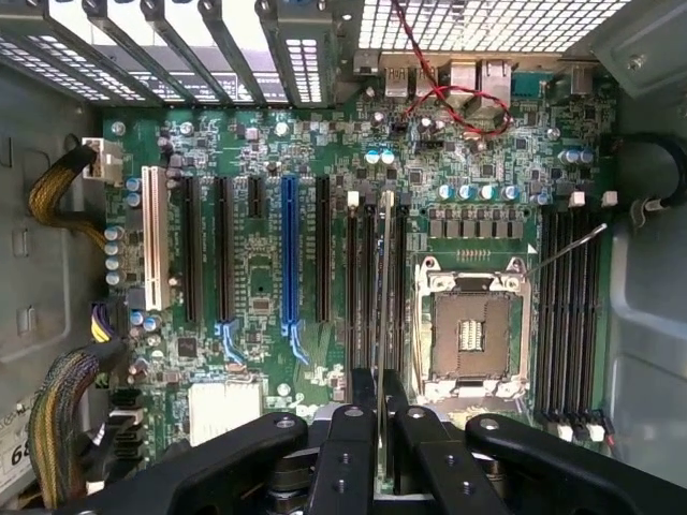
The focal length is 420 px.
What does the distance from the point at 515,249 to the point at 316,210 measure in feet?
0.426

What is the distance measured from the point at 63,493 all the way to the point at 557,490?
21.3 centimetres

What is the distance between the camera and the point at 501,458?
0.099 m

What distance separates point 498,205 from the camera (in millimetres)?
268

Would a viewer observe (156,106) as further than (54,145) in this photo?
Yes

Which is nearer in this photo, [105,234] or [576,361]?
[105,234]

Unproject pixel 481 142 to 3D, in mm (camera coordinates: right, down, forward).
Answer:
(84, -73, 255)

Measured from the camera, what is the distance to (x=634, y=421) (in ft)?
0.829

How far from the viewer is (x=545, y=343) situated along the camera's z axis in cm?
27.2

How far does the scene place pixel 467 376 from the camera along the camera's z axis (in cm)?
27.4

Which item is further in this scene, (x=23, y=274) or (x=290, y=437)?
(x=23, y=274)

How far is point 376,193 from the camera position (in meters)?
0.248

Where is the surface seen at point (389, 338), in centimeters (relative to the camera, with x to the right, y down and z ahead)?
(3.0, 4.9, 27.0)

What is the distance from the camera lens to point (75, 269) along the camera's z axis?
0.243 m

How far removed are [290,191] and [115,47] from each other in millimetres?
113

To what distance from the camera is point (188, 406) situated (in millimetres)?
273

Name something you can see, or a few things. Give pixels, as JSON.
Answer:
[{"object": "red wire", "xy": [451, 102]}, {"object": "ram", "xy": [385, 268]}]
